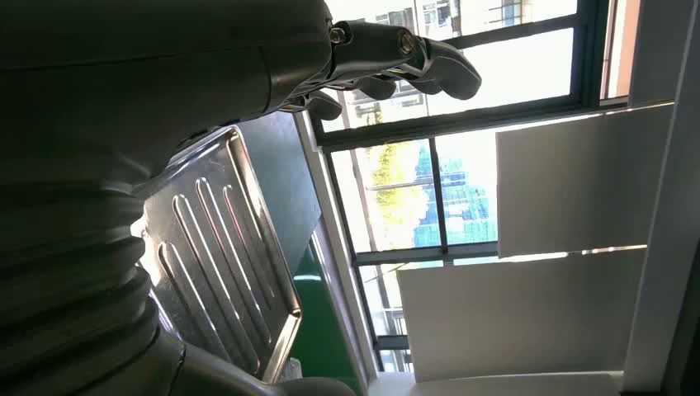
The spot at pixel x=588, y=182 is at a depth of 241.6cm.
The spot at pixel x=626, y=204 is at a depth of 244.7cm.
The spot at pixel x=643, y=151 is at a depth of 229.3cm.
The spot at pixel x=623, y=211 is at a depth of 247.1cm.
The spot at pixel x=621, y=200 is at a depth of 244.0cm.
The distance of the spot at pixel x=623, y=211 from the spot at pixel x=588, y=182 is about 35.2cm.
